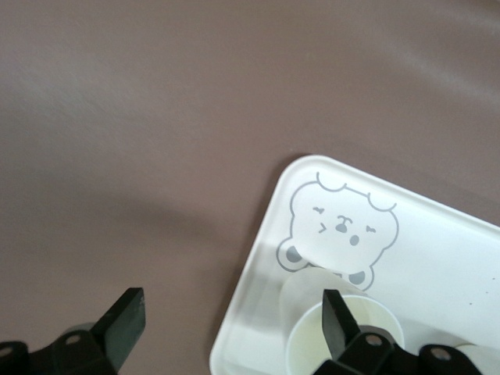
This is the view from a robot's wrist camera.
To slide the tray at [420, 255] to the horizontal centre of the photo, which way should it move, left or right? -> Left
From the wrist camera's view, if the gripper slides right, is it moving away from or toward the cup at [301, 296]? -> Toward
